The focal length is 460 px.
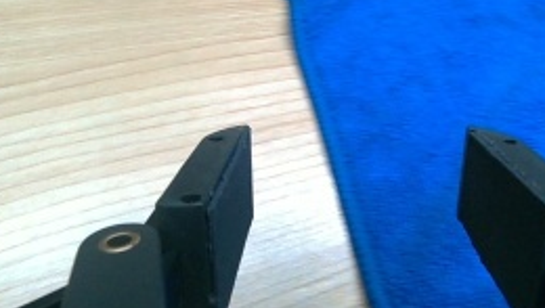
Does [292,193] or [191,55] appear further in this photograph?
[191,55]

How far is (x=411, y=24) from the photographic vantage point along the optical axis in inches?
8.09

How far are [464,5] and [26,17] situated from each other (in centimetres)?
20.1

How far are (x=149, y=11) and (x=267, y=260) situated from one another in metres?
0.13

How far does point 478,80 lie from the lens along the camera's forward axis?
18.6cm

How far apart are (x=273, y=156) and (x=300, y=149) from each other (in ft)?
0.03

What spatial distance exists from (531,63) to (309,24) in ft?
0.34

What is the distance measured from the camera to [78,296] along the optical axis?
0.195ft

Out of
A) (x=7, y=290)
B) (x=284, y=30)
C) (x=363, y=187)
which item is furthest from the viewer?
(x=284, y=30)

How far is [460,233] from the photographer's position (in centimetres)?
14.5

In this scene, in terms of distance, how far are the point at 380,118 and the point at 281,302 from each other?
7.9cm

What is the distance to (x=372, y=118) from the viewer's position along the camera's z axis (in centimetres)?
17.2

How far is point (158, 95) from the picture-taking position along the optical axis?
17.8 centimetres

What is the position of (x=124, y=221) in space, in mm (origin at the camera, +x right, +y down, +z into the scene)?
(-46, 21, 147)

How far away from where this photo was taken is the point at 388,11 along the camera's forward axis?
20.9 cm

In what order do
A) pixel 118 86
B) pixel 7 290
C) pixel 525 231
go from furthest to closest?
pixel 118 86, pixel 7 290, pixel 525 231

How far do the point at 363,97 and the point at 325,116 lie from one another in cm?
1.8

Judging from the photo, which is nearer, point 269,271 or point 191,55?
point 269,271

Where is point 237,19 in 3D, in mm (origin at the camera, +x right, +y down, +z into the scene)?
(-15, -61, 206)

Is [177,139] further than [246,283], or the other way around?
[177,139]

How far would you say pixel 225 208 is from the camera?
82 mm

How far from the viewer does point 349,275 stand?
0.14 metres

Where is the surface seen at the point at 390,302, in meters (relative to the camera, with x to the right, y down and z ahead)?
(0.035, 0.044, 0.133)
